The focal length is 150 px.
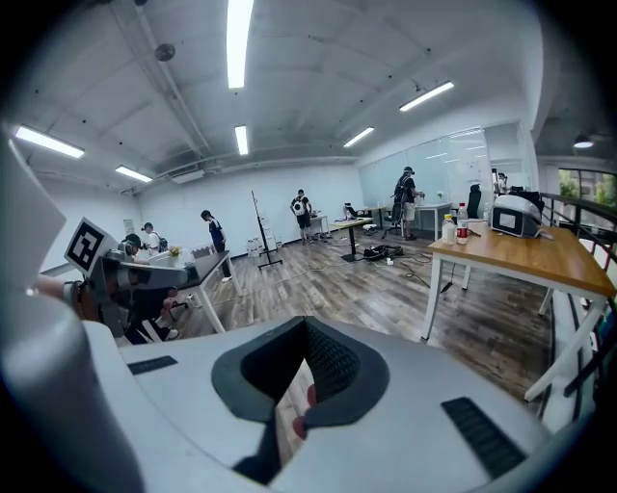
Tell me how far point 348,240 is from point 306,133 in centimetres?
380.3

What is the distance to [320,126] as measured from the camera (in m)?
3.92

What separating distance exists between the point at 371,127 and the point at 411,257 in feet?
10.70

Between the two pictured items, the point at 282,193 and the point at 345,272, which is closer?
the point at 345,272

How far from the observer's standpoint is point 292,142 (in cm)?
426.1

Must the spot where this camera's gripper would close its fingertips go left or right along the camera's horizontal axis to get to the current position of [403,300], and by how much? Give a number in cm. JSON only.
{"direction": "right", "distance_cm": 100.9}

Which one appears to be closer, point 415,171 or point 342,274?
point 342,274

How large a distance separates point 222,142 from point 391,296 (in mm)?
5226

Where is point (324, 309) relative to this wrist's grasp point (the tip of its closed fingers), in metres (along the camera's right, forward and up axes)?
(0.185, 1.432, -0.664)

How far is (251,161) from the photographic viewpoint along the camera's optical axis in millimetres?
4011

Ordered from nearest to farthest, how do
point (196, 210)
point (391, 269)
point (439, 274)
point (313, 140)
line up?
point (439, 274), point (391, 269), point (196, 210), point (313, 140)

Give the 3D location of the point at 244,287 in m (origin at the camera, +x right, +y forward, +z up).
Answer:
(-1.152, 2.463, -0.766)

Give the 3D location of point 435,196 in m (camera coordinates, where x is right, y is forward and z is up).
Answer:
(3.217, 2.927, 1.222)

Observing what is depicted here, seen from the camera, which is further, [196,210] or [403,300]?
[196,210]

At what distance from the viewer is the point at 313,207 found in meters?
5.23

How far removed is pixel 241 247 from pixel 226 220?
102.8cm

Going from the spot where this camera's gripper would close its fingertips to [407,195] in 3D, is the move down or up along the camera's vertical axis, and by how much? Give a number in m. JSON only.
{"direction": "up", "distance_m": 1.157}

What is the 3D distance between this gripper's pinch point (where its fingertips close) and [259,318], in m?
1.78

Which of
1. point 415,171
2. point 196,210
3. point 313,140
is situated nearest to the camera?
point 415,171

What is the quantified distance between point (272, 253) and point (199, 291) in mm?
3431

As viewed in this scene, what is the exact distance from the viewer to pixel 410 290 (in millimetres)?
1453

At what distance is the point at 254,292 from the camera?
7.373 ft

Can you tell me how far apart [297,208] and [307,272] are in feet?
7.87

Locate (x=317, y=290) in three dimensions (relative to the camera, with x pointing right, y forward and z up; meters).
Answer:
(0.128, 1.961, -0.625)

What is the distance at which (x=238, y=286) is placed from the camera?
85.84 inches

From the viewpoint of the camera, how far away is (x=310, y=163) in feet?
16.32

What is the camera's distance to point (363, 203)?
18.473 ft
